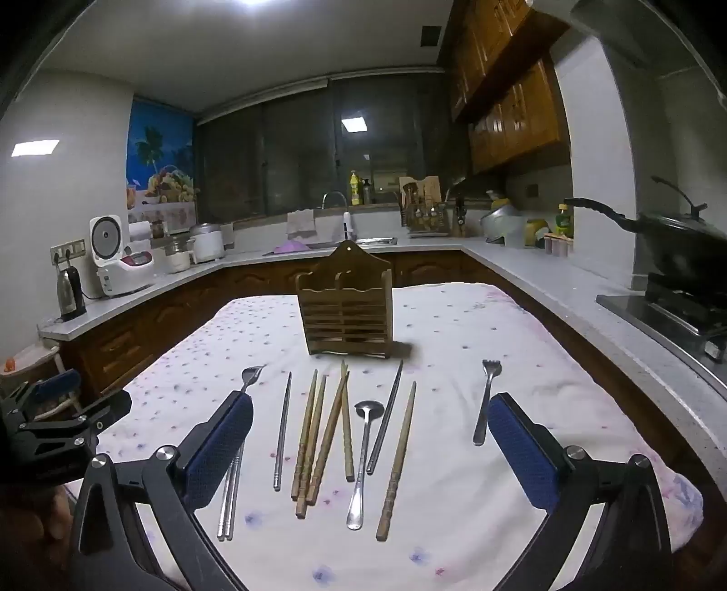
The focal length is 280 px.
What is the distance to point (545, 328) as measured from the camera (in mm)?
484

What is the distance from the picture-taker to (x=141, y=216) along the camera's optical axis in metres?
1.455

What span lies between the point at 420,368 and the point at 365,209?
172.6cm

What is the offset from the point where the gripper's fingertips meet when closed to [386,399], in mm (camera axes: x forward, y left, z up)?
(220, -22, -76)

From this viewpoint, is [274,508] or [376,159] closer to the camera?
[274,508]

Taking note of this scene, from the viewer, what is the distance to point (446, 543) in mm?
154

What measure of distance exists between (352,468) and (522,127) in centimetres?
139.0

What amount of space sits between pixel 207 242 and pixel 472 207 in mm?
1904

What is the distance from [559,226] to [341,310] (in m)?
1.207

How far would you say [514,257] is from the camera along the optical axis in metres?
0.970

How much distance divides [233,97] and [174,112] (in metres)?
0.570

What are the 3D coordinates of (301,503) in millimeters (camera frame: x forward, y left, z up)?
(202, 60, -170)

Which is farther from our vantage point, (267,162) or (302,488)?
(267,162)

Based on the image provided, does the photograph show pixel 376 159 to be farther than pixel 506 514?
Yes

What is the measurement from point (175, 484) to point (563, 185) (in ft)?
5.421

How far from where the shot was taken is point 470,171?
73.78 inches

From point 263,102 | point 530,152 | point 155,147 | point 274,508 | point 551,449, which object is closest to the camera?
point 551,449

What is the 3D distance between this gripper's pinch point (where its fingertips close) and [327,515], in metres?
0.155

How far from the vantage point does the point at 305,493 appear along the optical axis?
0.704 ft

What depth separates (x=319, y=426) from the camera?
30.7 cm

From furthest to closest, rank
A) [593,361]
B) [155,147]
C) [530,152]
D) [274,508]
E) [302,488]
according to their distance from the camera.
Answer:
[155,147]
[530,152]
[593,361]
[302,488]
[274,508]

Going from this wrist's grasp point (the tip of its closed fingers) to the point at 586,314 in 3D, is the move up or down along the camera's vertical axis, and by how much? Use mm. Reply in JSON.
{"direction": "up", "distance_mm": 33}

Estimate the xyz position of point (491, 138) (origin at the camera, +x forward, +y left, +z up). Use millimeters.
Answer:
(1317, -731, 1036)

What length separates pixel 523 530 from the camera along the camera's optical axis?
147 millimetres

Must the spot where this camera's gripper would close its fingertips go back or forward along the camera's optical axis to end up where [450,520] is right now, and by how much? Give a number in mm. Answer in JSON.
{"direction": "forward", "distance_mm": 47}

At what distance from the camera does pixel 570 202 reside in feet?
1.577

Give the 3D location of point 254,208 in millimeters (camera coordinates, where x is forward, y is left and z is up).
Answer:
(2164, 989, 898)
